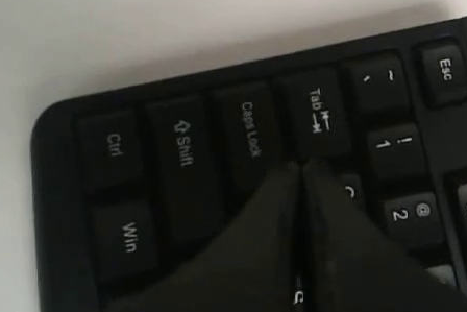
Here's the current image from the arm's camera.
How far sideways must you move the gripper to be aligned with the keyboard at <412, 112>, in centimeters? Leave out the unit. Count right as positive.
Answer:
3.2
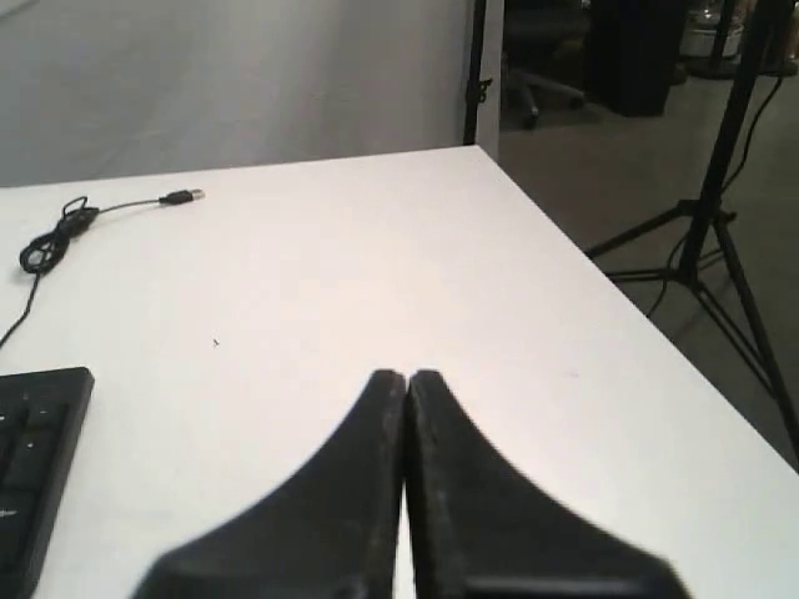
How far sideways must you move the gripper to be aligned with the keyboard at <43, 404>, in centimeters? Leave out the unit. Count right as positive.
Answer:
-18.6
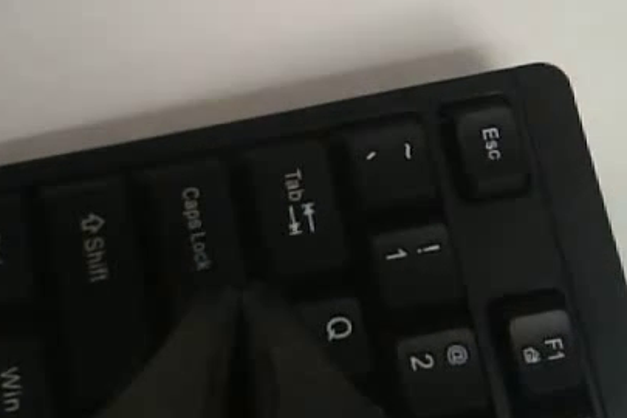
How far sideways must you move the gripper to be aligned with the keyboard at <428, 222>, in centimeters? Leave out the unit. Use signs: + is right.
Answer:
3.5
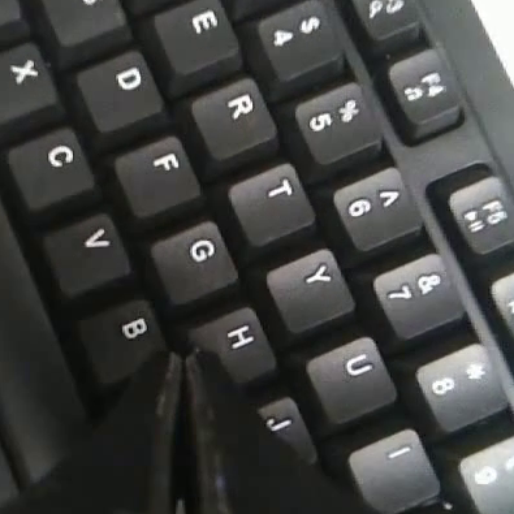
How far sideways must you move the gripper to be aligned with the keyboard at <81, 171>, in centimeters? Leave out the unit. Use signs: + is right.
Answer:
-2.0
